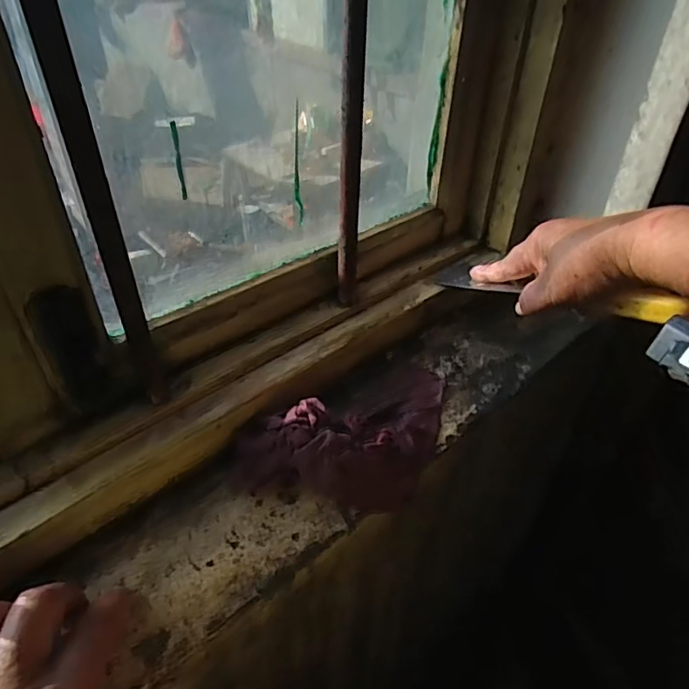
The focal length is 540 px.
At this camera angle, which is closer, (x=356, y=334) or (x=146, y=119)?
(x=146, y=119)

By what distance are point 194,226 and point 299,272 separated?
0.096 m

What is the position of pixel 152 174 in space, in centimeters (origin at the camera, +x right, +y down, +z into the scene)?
(-11.6, -10.2, 32.6)

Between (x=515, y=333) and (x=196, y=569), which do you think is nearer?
(x=196, y=569)

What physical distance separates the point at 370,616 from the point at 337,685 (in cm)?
11.3

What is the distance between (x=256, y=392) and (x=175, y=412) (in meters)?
0.056

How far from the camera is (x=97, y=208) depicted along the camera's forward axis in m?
0.276

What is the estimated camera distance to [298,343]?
1.385ft

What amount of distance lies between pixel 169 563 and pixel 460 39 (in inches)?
16.93

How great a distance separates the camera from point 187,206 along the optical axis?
0.352 meters

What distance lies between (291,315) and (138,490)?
173 mm

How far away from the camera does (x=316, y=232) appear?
441 millimetres

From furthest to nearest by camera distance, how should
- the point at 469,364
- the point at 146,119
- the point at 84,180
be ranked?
the point at 469,364, the point at 146,119, the point at 84,180

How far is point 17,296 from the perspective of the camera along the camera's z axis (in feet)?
0.943

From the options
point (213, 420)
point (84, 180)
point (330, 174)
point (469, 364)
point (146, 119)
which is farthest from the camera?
point (469, 364)

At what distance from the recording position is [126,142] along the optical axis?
0.307 m

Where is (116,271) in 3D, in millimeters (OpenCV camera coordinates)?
(-127, -40, 301)

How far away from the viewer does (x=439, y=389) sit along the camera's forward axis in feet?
1.445

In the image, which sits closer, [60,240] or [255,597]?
[60,240]

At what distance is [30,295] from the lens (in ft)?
0.960

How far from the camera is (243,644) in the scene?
13.11 inches

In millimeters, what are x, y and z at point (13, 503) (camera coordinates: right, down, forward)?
(-189, 91, 309)

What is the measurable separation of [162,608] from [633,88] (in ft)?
1.597
